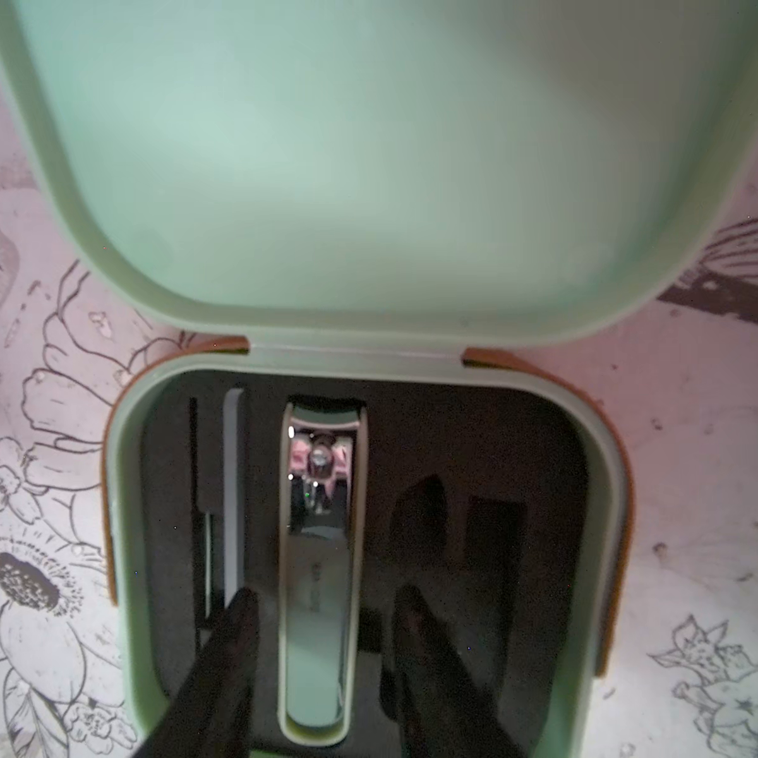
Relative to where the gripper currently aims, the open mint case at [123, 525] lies 5 centimetres left and 1 centimetre up.
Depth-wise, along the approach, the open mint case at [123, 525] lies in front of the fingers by 1 centimetre.
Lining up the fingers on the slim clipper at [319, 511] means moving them 0 centimetres left and 2 centimetres up.
